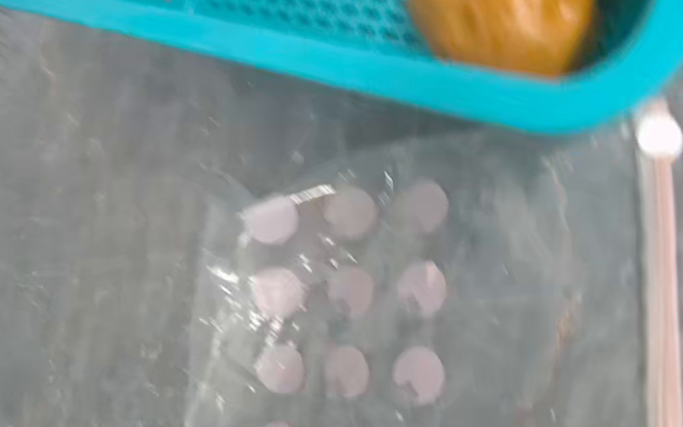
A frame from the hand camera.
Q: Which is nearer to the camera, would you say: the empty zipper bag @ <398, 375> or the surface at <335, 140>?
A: empty zipper bag @ <398, 375>
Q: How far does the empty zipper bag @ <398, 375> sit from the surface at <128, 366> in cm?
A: 18.6
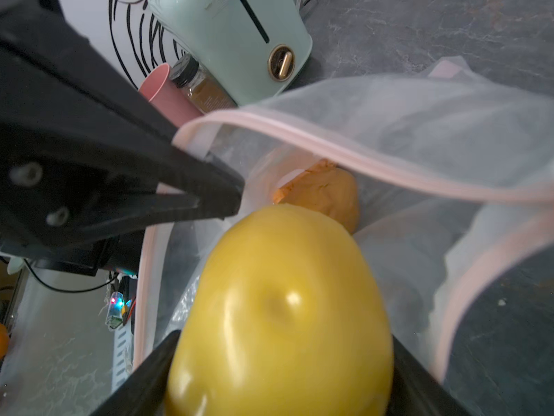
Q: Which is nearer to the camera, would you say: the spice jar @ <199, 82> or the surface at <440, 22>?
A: surface at <440, 22>
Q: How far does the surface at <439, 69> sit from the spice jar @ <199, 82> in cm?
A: 28.1
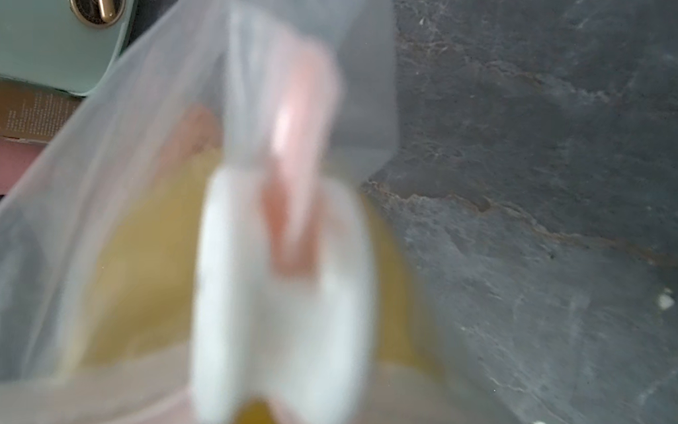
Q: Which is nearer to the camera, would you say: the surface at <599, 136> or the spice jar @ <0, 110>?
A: surface at <599, 136>
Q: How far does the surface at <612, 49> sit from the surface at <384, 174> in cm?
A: 8.8
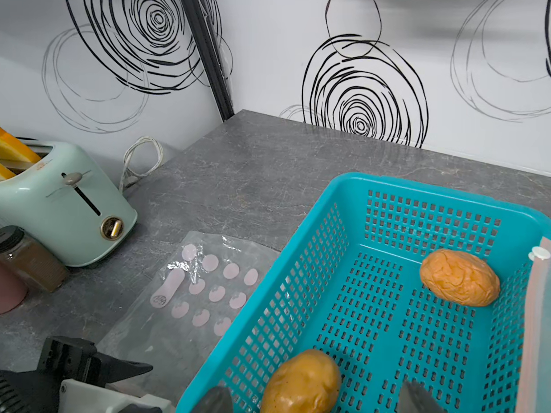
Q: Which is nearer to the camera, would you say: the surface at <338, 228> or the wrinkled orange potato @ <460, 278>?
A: wrinkled orange potato @ <460, 278>
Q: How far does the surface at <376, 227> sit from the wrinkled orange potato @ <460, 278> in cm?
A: 13.1
